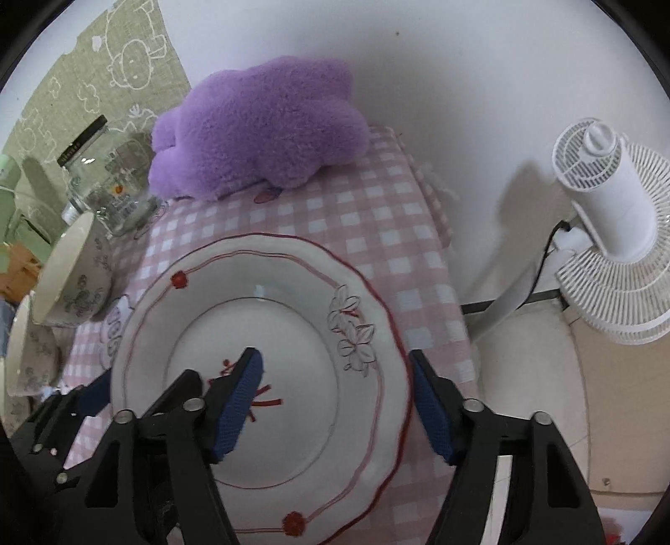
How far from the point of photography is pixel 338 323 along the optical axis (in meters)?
0.125

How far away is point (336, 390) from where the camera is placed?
0.407 feet

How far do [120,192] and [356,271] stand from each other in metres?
0.259

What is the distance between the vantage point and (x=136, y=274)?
0.197 meters

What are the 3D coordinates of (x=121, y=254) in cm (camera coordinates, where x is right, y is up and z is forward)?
(-24.0, 3.8, 21.9)

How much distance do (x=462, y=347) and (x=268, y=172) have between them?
0.632ft

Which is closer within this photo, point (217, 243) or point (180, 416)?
point (180, 416)

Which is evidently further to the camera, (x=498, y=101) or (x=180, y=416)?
(x=498, y=101)

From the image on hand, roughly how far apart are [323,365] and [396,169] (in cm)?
17.3

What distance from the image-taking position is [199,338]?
0.488 ft

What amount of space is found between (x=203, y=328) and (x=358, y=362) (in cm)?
10.2

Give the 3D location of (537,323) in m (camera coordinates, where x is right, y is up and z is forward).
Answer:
(0.819, -0.142, 0.790)

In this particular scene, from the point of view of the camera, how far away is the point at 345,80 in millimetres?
171

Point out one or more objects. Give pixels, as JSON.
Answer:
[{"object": "white fan", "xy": [606, 234]}]

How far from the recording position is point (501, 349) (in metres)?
0.782

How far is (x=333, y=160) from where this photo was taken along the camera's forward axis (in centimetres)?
19.5

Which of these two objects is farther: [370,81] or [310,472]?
[370,81]

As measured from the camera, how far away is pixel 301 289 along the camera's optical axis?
138mm
